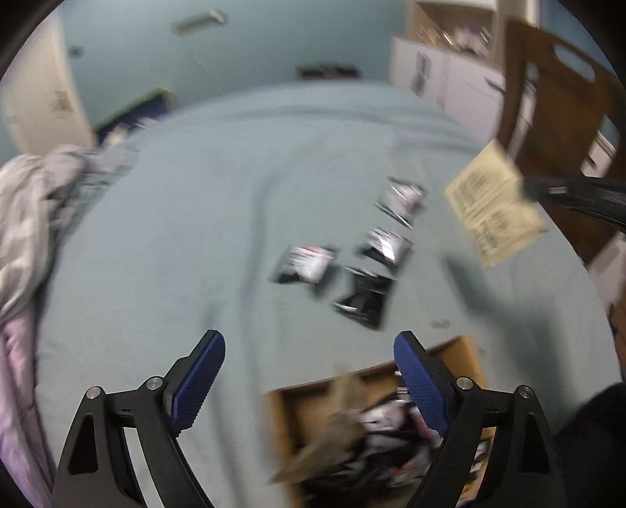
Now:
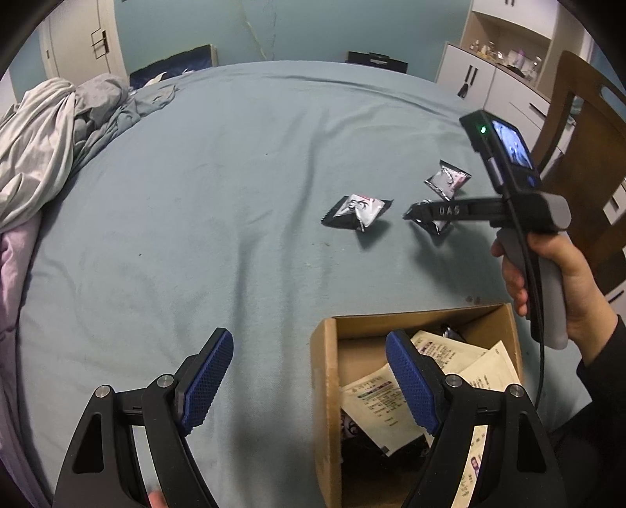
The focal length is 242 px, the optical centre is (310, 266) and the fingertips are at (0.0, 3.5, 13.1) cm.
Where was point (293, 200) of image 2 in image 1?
[247, 262]
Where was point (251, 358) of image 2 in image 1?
[227, 414]
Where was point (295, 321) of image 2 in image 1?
[260, 380]
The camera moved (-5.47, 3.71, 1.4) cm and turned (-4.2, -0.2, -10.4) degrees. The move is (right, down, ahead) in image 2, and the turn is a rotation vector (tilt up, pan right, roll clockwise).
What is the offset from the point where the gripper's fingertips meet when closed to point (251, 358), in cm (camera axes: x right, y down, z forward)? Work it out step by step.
Same point in image 1: (227, 414)
Lens distortion: too large to triangulate
Depth ≈ 19.5 cm
Right of the camera ≈ -5.1 cm
Down from the camera ≈ 8.0 cm
From the fingertips = (right, down, depth) - fingertips = (-5.1, 8.0, 19.5) - (0.0, 3.5, 13.1) = (-5.1, 4.5, 6.4) cm
Between the fingers? no
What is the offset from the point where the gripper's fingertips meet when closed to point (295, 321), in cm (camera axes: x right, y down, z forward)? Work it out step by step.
Same point in image 1: (260, 380)
Lens distortion: too large to triangulate
Depth ≈ 21.5 cm
Right of the camera = (x - centre x) * depth / focal length = (295 - 310) * 21.5 / 242 = -1.3 cm
Down from the camera = (y - centre y) * depth / focal length = (321 - 266) * 21.5 / 242 = 4.9 cm
From the fingertips = (right, down, depth) - fingertips = (-1.3, 4.9, 21.5) - (0.0, 3.5, 13.1) = (-1.3, 1.4, 8.4) cm
Between the fingers? no
